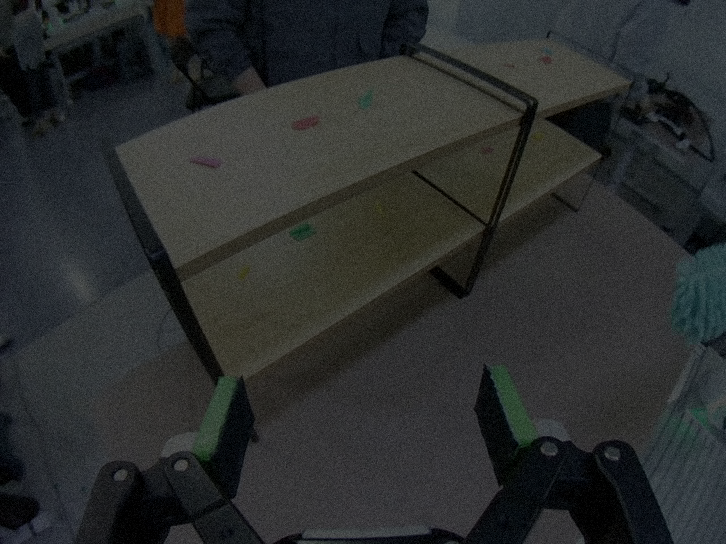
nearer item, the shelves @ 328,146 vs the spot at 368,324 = The shelves @ 328,146.
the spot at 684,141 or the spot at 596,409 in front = The spot at 596,409.
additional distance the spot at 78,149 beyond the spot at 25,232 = 542 mm.
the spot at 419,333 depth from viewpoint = 629 mm.
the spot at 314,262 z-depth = 498 mm.
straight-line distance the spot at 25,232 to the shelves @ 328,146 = 2442 mm.
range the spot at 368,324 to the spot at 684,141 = 1754 mm.
